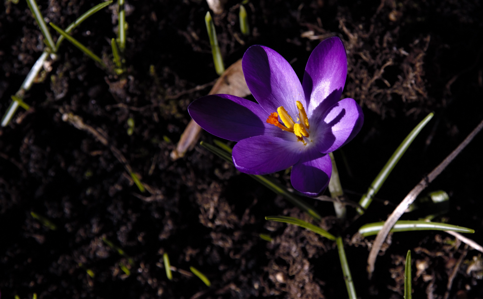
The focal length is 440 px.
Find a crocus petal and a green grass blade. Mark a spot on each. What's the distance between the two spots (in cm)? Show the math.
Crocus petal: pixel (230, 117), depth ~ 14.2 cm
Green grass blade: pixel (269, 183), depth ~ 15.2 cm
Difference across the image ~ 2.6 cm
Depth difference = 15.2 - 14.2 = 1.0 cm
Distance = sqrt(difference across the image**2 + depth difference**2) = sqrt(2.6**2 + 1.0**2) = 2.8 cm
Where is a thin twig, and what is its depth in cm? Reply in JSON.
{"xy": [113, 149], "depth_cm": 18.4}
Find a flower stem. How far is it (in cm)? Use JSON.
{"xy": [336, 190], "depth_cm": 15.2}
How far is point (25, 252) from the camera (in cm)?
18.7
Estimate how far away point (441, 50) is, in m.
0.168
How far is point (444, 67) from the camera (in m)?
0.171
